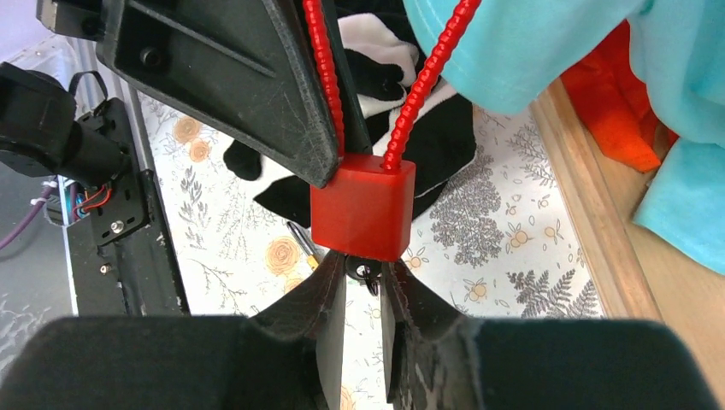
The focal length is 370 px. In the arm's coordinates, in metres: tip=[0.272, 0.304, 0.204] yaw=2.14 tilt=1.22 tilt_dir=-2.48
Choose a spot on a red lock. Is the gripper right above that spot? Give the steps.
Red lock: pixel (363, 202)
Spot straight below the gripper: (363, 254)
Error right in the picture ≈ 0.009 m
Error up in the picture ≈ 0.008 m
Picture right, in the arm's axes = (cos(yaw), sin(yaw)) = (cos(2.14), sin(2.14)) = (-0.539, 0.842)
Picture up, in the arm's axes = (-sin(yaw), cos(yaw)) = (-0.842, -0.539)
Move = error right × picture right + error up × picture up = 0.009 × (-0.539, 0.842) + 0.008 × (-0.842, -0.539) = (-0.012, 0.003) m
Goal = tip + move = (0.272, 0.304) + (-0.012, 0.003) = (0.260, 0.307) m
Distance to move = √((-0.012)² + 0.003²) = 0.012 m
Lined up (within 0.02 m)? 0.012 < 0.02, so yes
